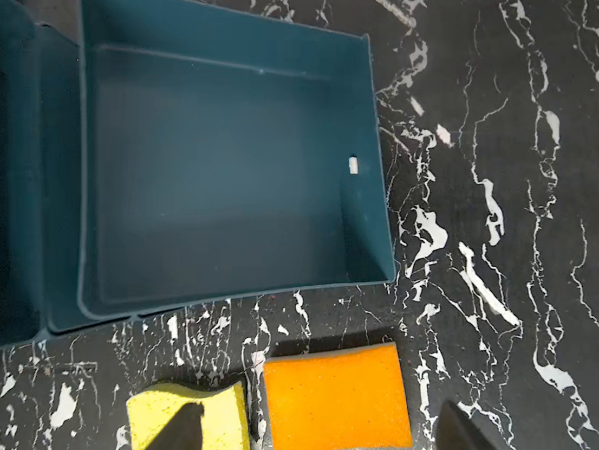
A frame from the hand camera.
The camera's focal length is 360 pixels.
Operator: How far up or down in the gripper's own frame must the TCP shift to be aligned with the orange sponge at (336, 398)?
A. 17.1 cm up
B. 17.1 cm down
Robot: B
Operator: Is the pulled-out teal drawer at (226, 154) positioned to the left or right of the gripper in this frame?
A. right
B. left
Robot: B
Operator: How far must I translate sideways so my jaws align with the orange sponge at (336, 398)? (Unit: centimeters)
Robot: 1.1 cm right
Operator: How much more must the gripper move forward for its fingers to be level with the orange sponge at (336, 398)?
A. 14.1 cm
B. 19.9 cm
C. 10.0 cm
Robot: A
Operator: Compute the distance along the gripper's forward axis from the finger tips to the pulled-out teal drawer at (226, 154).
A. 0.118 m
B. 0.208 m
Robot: B
